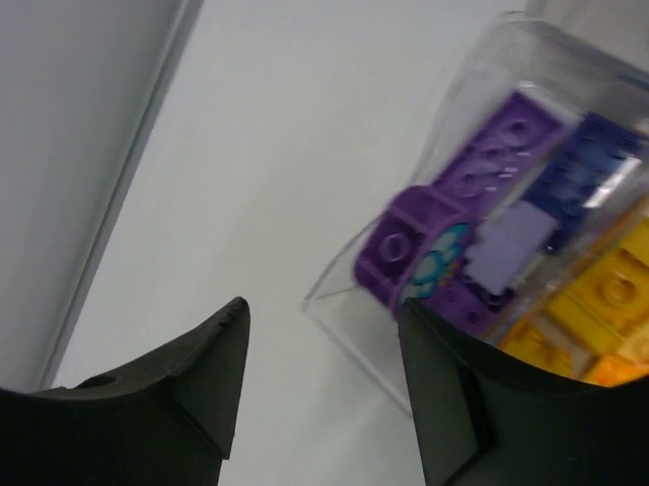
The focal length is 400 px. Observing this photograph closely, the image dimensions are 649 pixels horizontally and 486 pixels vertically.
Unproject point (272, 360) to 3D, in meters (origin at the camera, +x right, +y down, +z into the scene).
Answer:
(-0.043, 0.087, 0.299)

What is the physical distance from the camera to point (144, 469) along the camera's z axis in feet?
0.214

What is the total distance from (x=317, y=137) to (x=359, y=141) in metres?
0.032

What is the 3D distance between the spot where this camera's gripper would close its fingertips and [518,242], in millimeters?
89

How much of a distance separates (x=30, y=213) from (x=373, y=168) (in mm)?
356

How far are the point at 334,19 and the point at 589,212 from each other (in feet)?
0.647

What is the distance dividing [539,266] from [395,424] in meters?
0.139

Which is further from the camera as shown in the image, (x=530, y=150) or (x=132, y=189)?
(x=132, y=189)

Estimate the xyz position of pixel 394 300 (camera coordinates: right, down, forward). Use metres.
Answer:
(0.032, 0.027, 0.196)

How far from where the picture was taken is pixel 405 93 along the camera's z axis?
241 millimetres

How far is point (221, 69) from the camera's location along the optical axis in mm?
315

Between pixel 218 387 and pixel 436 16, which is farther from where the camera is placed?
pixel 436 16

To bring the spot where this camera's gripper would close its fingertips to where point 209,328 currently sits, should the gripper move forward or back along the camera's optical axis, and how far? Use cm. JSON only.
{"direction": "back", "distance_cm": 3.7}

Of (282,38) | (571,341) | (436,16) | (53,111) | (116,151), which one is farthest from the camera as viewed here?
(116,151)

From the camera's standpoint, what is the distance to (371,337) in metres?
0.257

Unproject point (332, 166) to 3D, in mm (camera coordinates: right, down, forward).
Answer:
(2, -53, 268)

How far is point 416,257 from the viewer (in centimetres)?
19.0

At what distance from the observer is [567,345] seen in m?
0.181

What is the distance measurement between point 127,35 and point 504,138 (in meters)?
0.340

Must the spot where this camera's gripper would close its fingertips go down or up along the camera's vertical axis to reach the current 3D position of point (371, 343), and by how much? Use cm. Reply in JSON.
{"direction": "down", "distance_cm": 4.0}

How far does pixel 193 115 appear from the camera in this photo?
33.3cm

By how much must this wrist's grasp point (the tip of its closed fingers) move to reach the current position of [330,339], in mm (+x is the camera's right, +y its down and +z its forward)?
(2, 41, 124)

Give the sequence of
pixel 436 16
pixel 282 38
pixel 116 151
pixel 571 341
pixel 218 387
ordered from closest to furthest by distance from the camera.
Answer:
pixel 218 387 < pixel 571 341 < pixel 436 16 < pixel 282 38 < pixel 116 151

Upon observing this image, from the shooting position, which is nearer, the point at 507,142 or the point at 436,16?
the point at 507,142

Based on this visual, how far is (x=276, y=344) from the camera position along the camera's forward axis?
296mm

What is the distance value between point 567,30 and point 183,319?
33.6cm

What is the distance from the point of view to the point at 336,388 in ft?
0.892
